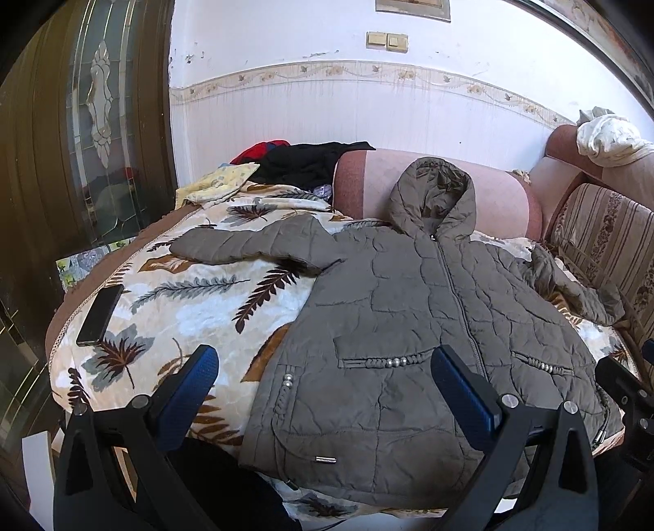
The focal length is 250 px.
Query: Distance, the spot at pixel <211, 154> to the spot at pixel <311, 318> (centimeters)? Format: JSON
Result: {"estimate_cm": 114.9}
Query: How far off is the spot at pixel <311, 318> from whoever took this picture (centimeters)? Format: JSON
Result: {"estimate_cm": 35.3}
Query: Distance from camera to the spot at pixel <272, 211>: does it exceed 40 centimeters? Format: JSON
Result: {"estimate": true}
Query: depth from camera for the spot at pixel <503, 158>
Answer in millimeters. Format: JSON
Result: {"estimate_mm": 846}
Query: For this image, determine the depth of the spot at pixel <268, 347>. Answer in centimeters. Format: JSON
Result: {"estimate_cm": 33.3}
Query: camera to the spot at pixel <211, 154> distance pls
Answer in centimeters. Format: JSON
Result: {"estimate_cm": 109.6}
